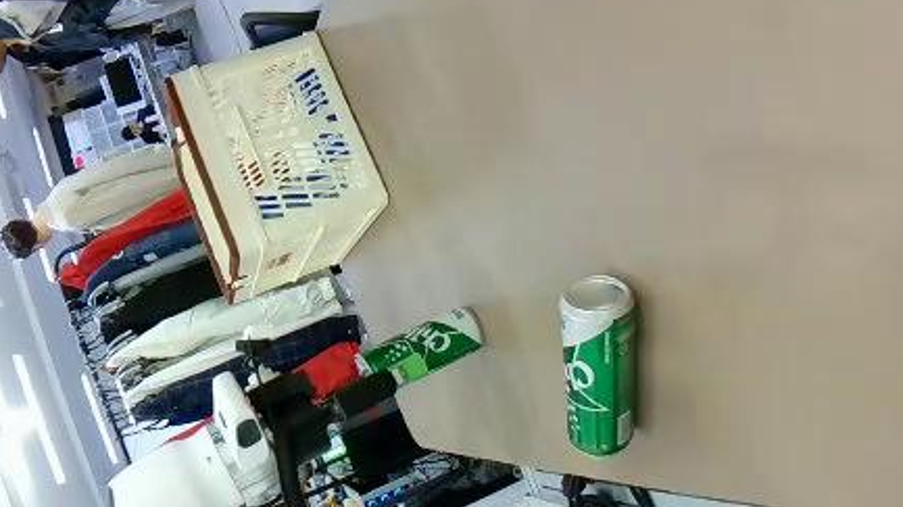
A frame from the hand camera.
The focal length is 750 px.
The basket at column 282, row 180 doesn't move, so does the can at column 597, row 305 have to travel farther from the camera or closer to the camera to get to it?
farther
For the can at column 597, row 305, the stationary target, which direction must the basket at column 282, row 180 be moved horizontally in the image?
right
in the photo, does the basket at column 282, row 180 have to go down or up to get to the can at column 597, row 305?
down
